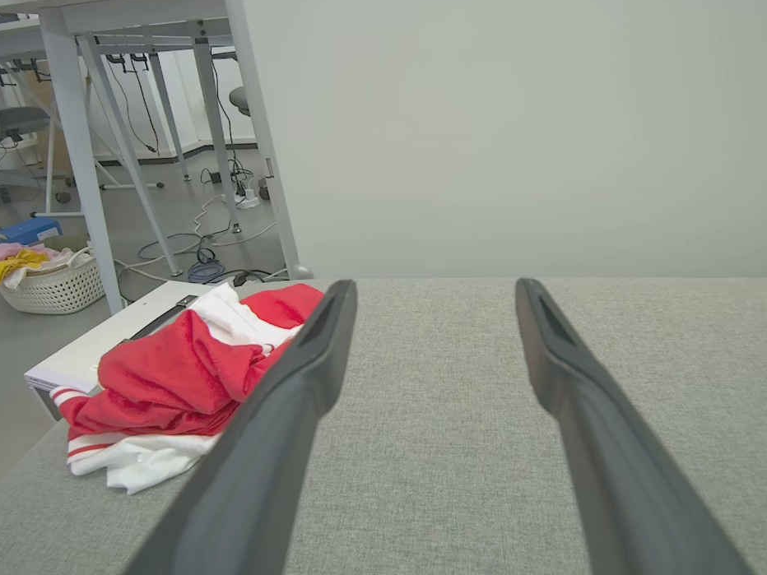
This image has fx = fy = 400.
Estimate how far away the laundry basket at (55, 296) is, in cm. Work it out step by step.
Real size ≈ 13.3 cm
Opposite edges: (45, 271), (63, 313)
Size in pixels = √((63 - 45)² + (313 - 271)²) = 46 px
Distance from the camera = focal length · real size / size in pixels = 400 · 13.3 / 46 = 115.7 cm
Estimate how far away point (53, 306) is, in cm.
112.0
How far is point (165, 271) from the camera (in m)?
1.361
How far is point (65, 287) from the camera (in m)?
1.111
